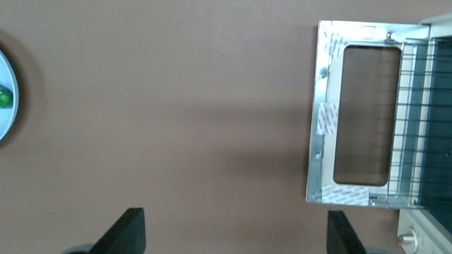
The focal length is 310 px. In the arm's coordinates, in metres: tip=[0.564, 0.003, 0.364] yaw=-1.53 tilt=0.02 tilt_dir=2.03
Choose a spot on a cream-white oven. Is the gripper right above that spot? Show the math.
Cream-white oven: pixel (412, 137)
Going straight down, the gripper lands at: (260, 105)
Error right in the image ~ 0.239 m
Error up in the image ~ -0.050 m
Image right, in the arm's axes = (cos(yaw), sin(yaw)) = (cos(-1.53), sin(-1.53)) = (0.041, -0.999)
Image up, in the arm's axes = (-sin(yaw), cos(yaw)) = (0.999, 0.041)
Move = error right * image right + error up * image up = 0.239 * (0.041, -0.999) + (-0.050) * (0.999, 0.041) = (-0.040, -0.241) m
New position = tip + move = (0.564, 0.003) + (-0.040, -0.241) = (0.524, -0.238) m
Length of the move = sqrt((-0.040)**2 + (-0.241)**2) = 0.244 m
Lined up (within 0.02 m)? 0.244 >= 0.02, so no
